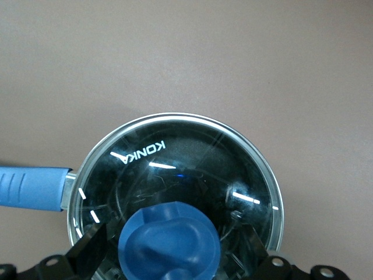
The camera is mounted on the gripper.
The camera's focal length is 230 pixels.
**gap between jaw tips and the blue knob at (169, 242)? In mm, please. Number only.**
32

